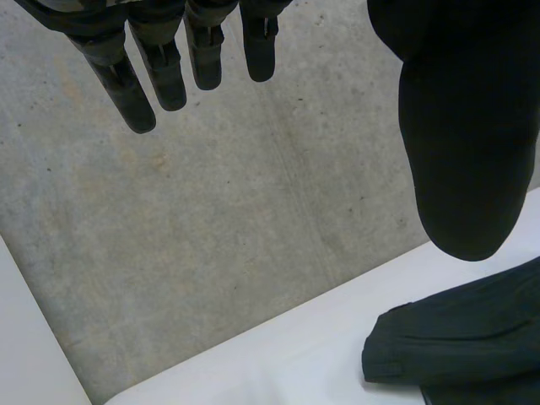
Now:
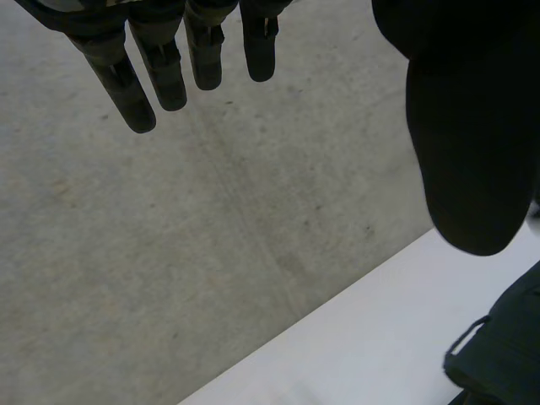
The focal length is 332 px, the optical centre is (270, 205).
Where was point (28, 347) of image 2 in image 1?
[129, 280]
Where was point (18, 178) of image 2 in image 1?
[128, 149]
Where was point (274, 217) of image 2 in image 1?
[325, 202]
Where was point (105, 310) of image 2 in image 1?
[185, 260]
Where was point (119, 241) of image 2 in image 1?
[200, 208]
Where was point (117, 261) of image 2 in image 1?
[198, 224]
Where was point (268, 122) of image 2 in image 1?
[331, 120]
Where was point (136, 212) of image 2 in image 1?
[215, 186]
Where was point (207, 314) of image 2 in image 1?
[262, 273]
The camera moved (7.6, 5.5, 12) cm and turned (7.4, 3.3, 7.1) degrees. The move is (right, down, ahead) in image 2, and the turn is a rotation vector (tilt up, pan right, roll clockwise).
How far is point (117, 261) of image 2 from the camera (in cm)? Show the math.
Match in image 1: (198, 224)
Lens distortion: small
With the camera's turn undone = (198, 224) rotated by (-7.4, -3.3, -7.1) degrees = (182, 278)
Shift in x = 182 - 117 = 65 px
Pixels from centre = 182 - 270 = -88 px
Depth = (focal length * move right - pixels from centre * move ahead) / shift = (332 * 7.6 - (-88) * 12) / 65 = (2523.2 - (-1056)) / 65 = 3579.2 / 65 = 55.1 cm
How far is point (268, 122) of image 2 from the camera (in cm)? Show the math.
Match in image 1: (331, 120)
Lens distortion: small
With the camera's turn undone = (331, 120) rotated by (-7.4, -3.3, -7.1) degrees = (302, 159)
Shift in y = 159 - 122 = 37 px
Pixels from centre = 159 - 205 = -46 px
Depth = (focal length * move down - pixels from centre * move ahead) / shift = (332 * 5.5 - (-46) * 12) / 37 = (1826 - (-552)) / 37 = 2378 / 37 = 64.3 cm
